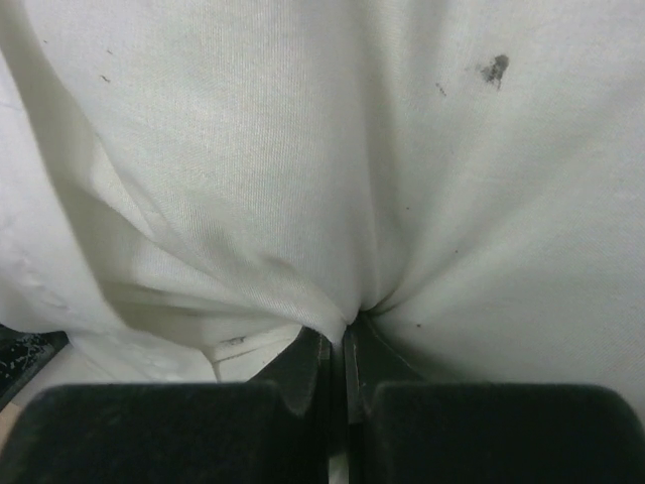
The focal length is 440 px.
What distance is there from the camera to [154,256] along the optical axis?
13.7 centimetres

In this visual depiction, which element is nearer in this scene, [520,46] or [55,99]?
[520,46]

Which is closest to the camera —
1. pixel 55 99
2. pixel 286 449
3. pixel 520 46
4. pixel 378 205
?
pixel 286 449

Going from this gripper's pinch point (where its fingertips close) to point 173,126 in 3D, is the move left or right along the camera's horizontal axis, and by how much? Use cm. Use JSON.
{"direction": "left", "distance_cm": 4.2}

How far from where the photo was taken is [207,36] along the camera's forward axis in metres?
0.099

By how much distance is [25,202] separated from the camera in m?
0.143

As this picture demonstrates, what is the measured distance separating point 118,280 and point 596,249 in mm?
139

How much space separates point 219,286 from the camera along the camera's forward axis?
129 mm

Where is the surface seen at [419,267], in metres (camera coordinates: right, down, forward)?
(0.028, 0.007, 0.122)

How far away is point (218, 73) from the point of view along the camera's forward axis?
0.331 ft

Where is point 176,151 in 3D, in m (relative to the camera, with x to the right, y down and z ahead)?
(-0.036, -0.022, 0.111)

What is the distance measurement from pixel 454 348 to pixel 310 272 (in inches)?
1.91

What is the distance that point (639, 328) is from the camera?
4.16 inches

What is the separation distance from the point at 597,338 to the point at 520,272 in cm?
2.7

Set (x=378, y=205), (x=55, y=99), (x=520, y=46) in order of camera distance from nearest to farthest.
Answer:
(x=520, y=46)
(x=378, y=205)
(x=55, y=99)

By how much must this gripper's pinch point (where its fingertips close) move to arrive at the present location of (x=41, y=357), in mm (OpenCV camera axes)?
(-124, 21, 41)

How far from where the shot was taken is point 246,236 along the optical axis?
4.46 inches

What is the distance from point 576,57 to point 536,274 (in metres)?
0.051

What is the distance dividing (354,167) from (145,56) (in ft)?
0.185

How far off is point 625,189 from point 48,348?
218 millimetres

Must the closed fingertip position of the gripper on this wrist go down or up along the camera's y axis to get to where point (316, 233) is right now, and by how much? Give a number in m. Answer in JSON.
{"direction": "up", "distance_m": 0.030}

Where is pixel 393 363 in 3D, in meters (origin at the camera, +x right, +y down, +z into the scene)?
(0.015, 0.026, 0.093)

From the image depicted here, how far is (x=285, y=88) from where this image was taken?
0.099 metres

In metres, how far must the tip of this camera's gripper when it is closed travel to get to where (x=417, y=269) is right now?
0.039

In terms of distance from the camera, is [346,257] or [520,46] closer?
[520,46]

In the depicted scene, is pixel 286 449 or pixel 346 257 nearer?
pixel 286 449

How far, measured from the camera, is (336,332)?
0.115m
